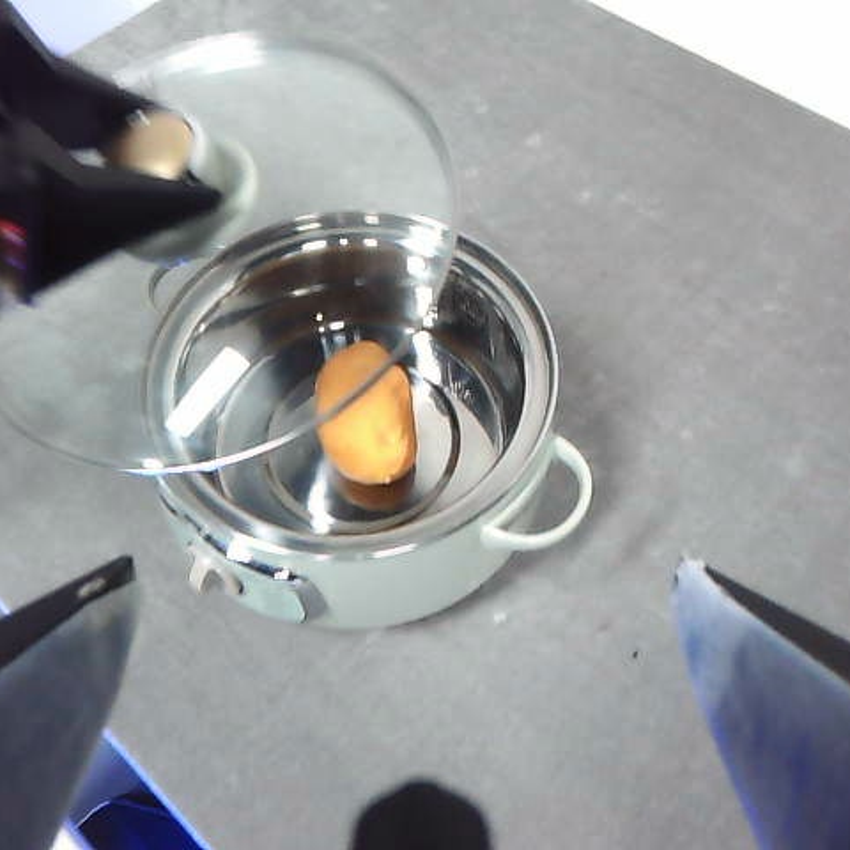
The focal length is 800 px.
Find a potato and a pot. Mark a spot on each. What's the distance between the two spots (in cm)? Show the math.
Potato: pixel (363, 411), depth ≈ 47.1 cm
Pot: pixel (530, 317), depth ≈ 46.9 cm
Offset across the image ≈ 11.3 cm
Depth offset = 47.1 - 46.9 = 0.2 cm
Total distance = √(offset across the image² + depth offset²) = √(11.3² + 0.2²) = 11.3 cm
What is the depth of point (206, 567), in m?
0.43
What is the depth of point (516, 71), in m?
0.79
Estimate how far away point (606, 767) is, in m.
0.47
